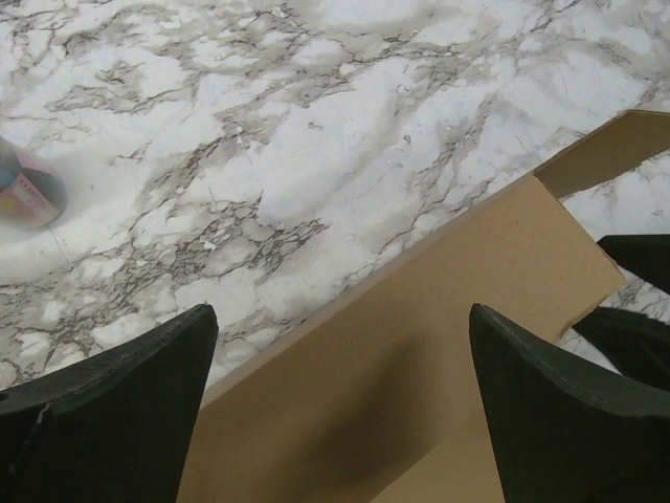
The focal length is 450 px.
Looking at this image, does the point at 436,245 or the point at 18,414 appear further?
the point at 436,245

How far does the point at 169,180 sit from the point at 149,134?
38mm

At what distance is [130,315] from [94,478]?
10.44 inches

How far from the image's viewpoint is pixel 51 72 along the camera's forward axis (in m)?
0.345

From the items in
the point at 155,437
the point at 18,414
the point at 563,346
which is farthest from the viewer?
the point at 563,346

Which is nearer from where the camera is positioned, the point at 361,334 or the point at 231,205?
the point at 361,334

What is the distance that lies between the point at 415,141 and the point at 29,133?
0.291 m

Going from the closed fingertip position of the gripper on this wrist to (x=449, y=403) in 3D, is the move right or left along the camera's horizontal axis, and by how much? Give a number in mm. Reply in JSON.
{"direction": "right", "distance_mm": 40}

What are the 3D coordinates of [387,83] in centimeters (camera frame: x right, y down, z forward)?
(4.6, -14.6, 39.2)

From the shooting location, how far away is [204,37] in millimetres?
370

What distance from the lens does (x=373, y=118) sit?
1.259 ft

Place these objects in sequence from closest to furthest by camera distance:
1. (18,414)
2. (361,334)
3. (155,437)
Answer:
(18,414)
(155,437)
(361,334)

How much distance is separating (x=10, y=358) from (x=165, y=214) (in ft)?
0.452

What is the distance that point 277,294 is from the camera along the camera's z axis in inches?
13.71

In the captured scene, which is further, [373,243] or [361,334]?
[373,243]

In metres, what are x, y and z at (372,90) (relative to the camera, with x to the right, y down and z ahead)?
(0.032, -0.138, 0.388)

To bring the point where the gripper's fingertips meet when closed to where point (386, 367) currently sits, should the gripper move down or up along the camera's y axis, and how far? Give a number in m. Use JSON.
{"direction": "down", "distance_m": 0.023}

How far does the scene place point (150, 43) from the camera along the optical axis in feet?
1.186

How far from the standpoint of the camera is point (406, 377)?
16.7 cm

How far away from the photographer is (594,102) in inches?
16.84

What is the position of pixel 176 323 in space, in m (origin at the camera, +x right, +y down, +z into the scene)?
(-0.043, 0.019, 0.126)

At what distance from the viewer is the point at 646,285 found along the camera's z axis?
1.331ft

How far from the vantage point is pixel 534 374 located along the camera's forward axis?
0.302ft

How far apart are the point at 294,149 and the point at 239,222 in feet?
0.244

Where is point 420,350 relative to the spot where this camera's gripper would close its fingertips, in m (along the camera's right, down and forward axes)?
(0.030, 0.017, 0.020)

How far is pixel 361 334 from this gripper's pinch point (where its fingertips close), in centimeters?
2.9

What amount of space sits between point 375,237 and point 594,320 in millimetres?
180
